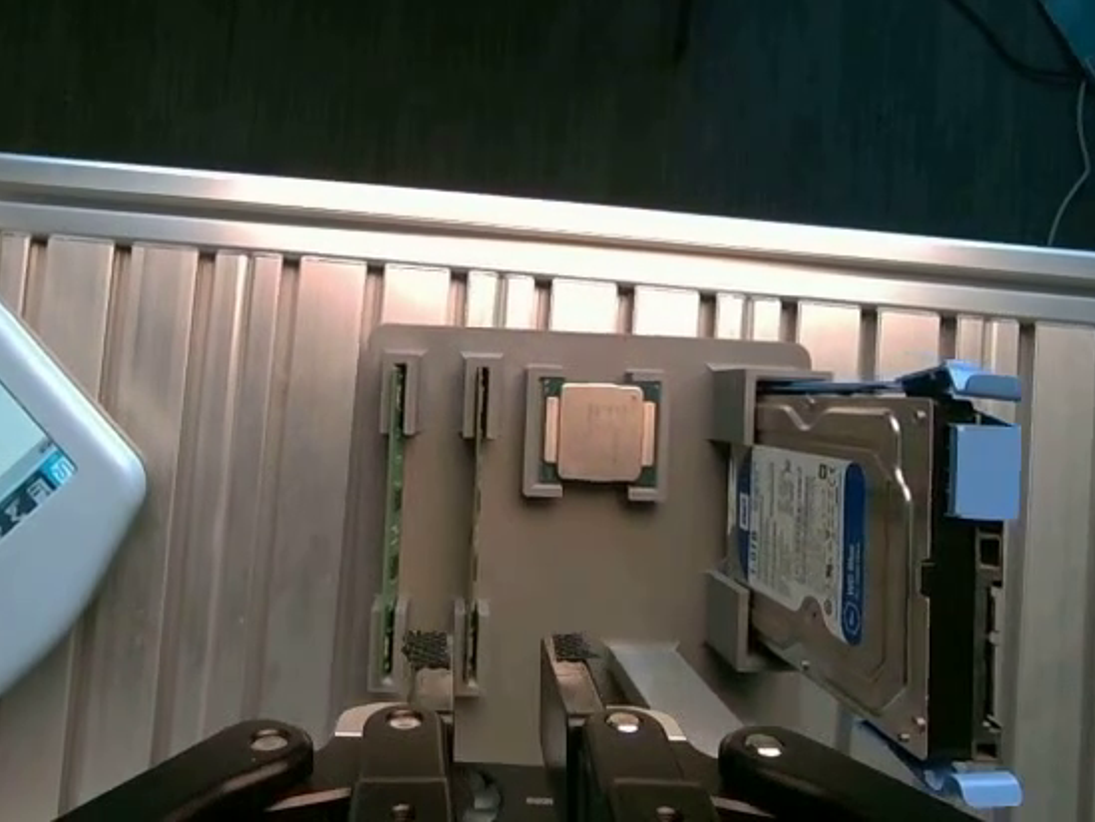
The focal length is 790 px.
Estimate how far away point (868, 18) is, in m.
1.277
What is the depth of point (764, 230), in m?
0.378
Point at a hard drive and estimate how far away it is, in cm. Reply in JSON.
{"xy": [872, 583], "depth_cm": 23.8}
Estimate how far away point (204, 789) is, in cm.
8.7
